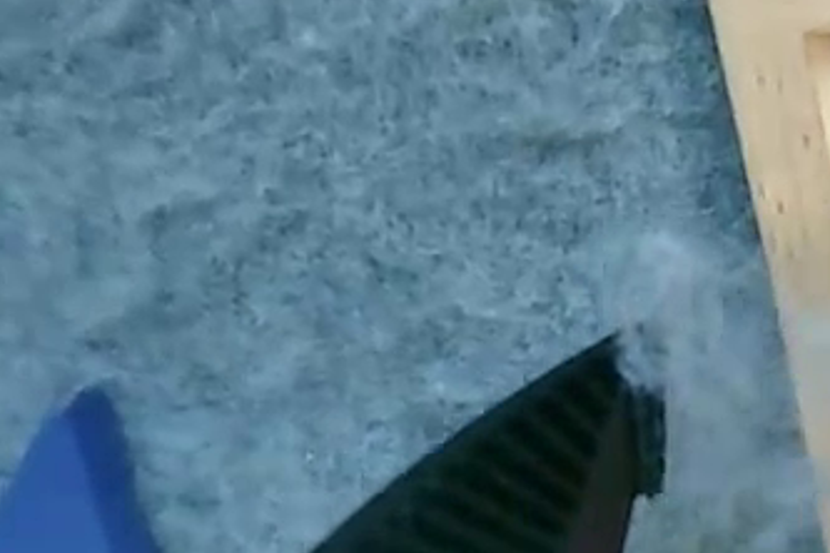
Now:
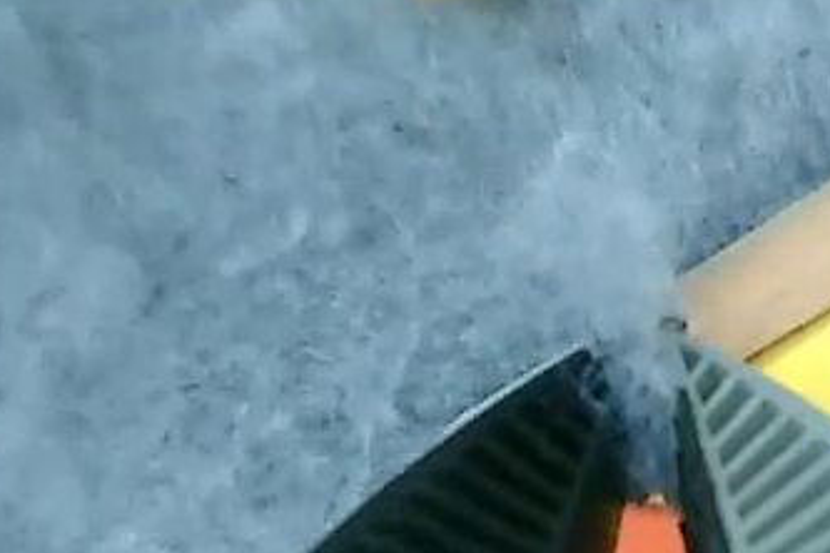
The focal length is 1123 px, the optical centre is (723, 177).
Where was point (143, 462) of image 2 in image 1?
out of view
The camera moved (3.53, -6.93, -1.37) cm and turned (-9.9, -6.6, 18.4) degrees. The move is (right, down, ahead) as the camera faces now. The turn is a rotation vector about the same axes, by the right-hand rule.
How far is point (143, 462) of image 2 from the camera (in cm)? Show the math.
Same point in image 1: out of view, so can't triangulate
Depth ≈ 14.1 cm
